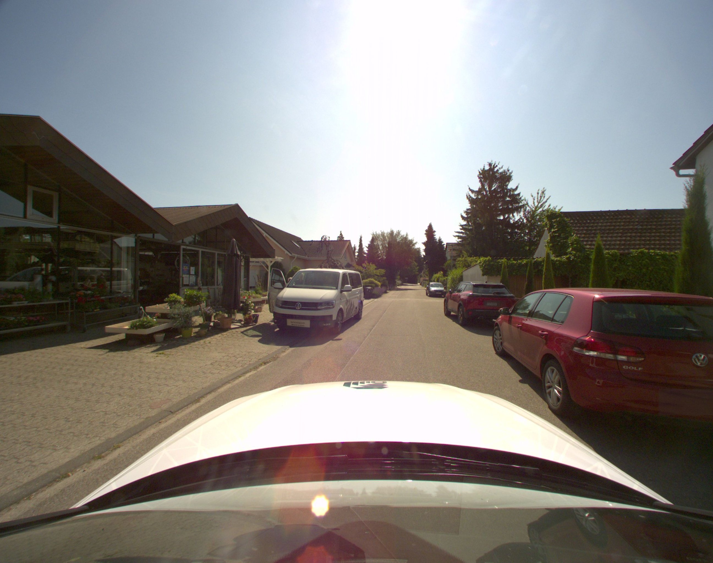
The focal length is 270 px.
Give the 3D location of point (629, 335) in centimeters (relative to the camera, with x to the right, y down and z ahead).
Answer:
(256, 52, 255)

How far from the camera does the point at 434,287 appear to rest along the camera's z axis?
86.5ft

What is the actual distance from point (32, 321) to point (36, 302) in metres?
0.72

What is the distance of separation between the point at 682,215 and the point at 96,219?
14353 mm

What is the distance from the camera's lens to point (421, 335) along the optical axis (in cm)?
702

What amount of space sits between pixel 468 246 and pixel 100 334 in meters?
39.4

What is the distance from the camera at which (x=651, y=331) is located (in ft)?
8.21

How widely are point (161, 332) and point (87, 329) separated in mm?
2386

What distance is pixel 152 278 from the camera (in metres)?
13.9

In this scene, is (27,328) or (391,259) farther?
(391,259)

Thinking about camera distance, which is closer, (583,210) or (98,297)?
(98,297)

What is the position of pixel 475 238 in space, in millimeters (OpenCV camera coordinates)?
(15975, -5737, 37291)

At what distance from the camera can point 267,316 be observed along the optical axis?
9.94 metres

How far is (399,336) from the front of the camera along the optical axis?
6.92 meters

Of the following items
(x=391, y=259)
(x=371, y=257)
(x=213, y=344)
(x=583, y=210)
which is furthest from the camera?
(x=391, y=259)

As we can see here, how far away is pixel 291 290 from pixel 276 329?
1201 millimetres

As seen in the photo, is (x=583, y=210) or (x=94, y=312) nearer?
(x=94, y=312)

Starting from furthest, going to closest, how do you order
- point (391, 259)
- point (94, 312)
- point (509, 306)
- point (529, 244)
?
point (391, 259) → point (529, 244) → point (94, 312) → point (509, 306)

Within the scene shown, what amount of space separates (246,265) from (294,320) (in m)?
9.39

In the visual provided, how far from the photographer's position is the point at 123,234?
865cm

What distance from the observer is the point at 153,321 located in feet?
20.6

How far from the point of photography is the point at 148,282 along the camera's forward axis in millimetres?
11935

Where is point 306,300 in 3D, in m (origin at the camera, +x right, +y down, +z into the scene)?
(-1.48, 0.54, 7.25)
